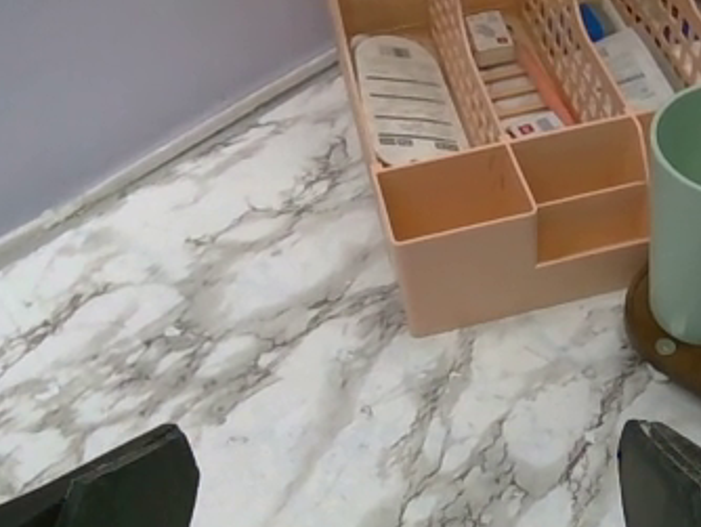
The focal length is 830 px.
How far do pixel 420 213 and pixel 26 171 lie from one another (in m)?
0.316

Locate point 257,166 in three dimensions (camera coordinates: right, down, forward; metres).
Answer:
(-0.071, -0.074, 0.661)

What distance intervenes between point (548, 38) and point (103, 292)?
0.383 m

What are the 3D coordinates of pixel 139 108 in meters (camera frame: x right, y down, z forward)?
(-0.164, -0.120, 0.682)

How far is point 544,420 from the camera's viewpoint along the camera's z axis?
0.463 m

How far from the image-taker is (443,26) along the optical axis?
0.648 metres

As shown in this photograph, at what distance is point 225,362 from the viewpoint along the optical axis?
0.535 m

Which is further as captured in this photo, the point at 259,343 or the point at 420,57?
the point at 420,57

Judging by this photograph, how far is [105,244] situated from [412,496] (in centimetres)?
31.4

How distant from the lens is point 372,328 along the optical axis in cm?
53.3

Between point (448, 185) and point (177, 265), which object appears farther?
point (177, 265)

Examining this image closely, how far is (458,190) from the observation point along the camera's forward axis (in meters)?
0.514

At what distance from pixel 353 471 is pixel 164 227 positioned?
260 mm

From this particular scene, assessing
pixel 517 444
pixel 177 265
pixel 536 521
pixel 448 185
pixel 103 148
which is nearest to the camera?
pixel 536 521

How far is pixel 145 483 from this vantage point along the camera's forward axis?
12.6 cm

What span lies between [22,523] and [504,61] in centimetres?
64.2

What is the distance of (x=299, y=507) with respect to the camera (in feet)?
1.495

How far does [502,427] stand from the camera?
46.6 cm

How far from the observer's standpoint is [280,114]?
0.701 metres

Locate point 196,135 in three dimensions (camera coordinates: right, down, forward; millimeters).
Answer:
(-124, -103, 700)

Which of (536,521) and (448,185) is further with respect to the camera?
(448,185)

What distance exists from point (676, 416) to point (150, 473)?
39.2 cm

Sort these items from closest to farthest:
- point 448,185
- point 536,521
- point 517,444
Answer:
point 536,521 < point 517,444 < point 448,185
